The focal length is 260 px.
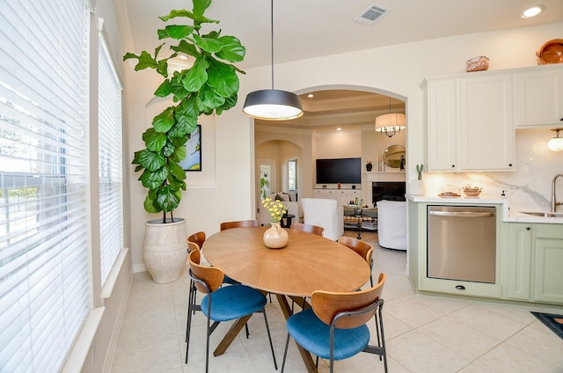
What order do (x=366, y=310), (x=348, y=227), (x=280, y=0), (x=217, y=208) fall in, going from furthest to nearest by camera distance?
1. (x=348, y=227)
2. (x=217, y=208)
3. (x=280, y=0)
4. (x=366, y=310)

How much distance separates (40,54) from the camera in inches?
38.2

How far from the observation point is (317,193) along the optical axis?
29.4 ft

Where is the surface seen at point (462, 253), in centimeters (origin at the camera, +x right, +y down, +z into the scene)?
(189, 70, 271)

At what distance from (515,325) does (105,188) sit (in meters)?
3.72

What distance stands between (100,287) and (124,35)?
2.63 m

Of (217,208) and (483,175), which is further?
(217,208)

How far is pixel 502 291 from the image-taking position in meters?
2.61

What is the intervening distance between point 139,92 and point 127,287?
249 cm

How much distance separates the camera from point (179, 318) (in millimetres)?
2449

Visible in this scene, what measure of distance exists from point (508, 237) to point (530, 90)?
5.08 ft

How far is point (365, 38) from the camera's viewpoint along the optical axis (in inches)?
125

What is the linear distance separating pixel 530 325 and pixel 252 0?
3.88 meters

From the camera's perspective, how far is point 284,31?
9.82ft

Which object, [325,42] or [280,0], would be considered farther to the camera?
[325,42]

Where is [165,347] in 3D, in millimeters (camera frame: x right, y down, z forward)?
(-907, 1259, 2035)

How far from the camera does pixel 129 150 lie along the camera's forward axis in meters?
3.52

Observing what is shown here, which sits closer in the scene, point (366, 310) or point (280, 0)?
point (366, 310)

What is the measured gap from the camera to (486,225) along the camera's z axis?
2617 millimetres

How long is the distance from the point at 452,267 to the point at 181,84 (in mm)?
3375

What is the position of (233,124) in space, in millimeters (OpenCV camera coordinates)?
(-735, -951, 3980)

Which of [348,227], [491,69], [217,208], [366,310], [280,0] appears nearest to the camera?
[366,310]

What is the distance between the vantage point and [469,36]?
3121mm
